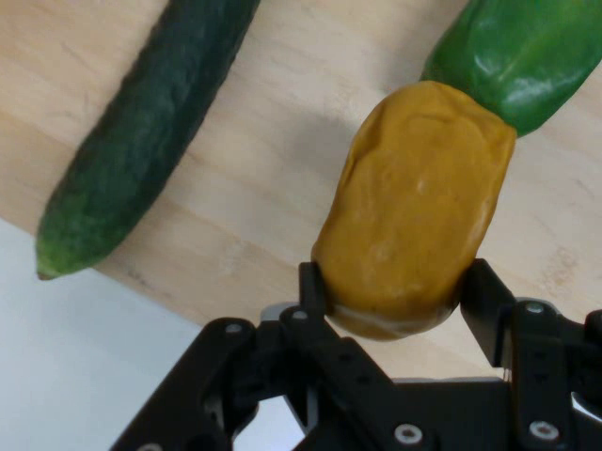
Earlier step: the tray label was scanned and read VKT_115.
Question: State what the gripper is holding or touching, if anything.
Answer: The gripper has a smooth, brownish-yellow rounded object between its black fingers.

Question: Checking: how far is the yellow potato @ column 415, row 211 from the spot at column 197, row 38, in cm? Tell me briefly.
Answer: Approximately 13.2cm.

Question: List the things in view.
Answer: In view are a cucumber, a brownish-yellow rounded object, part of a shiny green object that looks like a pepper, a light wooden surface, a white surface and the black gripper.

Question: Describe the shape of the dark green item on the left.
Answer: It is long and roughly cylindrical, with a rounded, tapering end.

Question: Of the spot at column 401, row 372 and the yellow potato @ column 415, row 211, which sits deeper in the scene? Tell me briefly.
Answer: The spot at column 401, row 372, I'd say.

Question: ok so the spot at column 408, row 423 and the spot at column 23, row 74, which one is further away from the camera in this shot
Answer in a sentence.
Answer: The spot at column 23, row 74 sits farther back.

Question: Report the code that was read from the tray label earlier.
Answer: The tray label read VKT_115.

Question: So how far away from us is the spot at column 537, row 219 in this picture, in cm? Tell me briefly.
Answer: Approximately 29.2cm.

